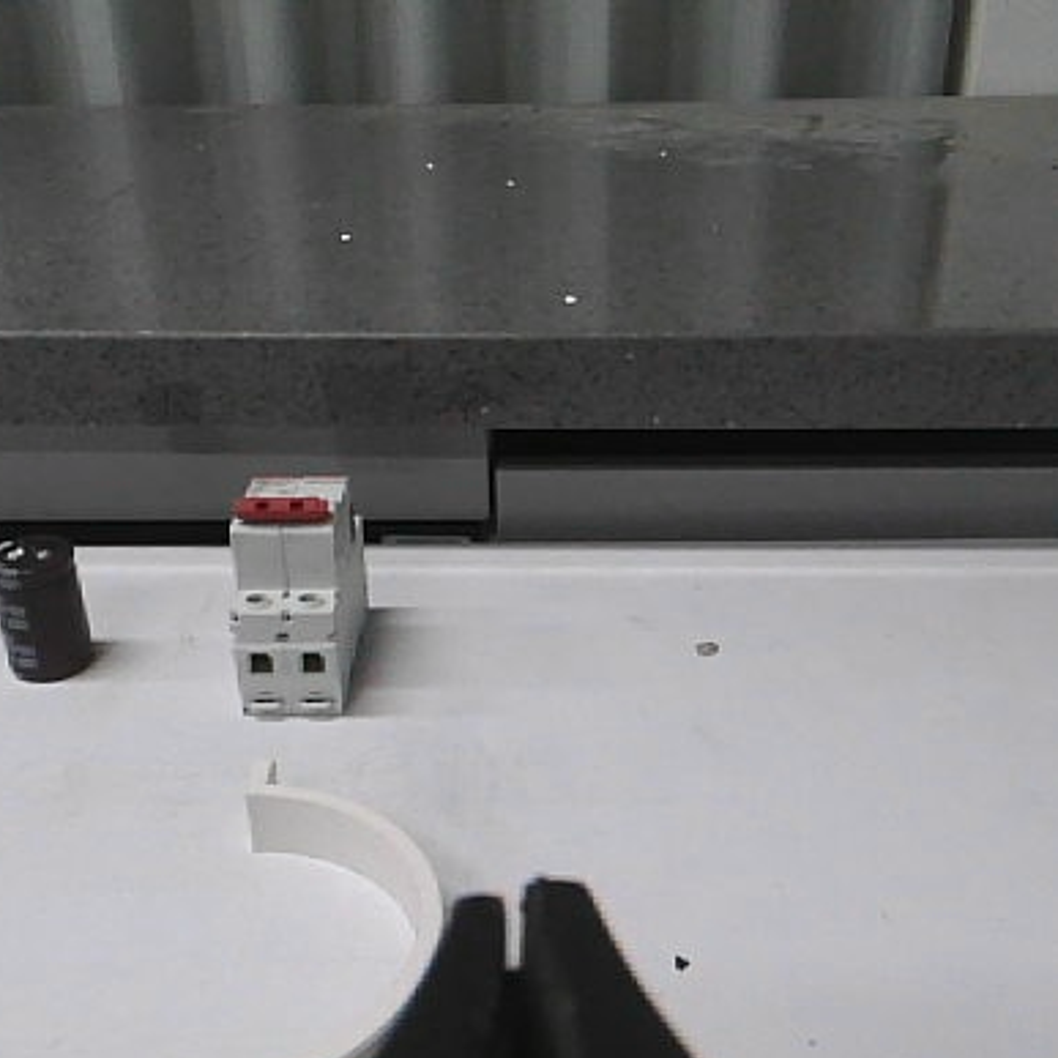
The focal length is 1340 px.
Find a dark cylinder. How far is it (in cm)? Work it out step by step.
Pixel: (31, 572)
Endpoints: (24, 536), (53, 678)
Apparent size = sqrt((53 - 24)**2 + (678 - 536)**2) = 145 px
True size ~ 5.2 cm
Depth = focal length * true size / apparent size = 1340 * 5.2 / 145 = 48.1 cm
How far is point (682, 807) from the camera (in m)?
0.422
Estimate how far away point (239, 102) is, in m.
1.016
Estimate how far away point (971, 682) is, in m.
0.481
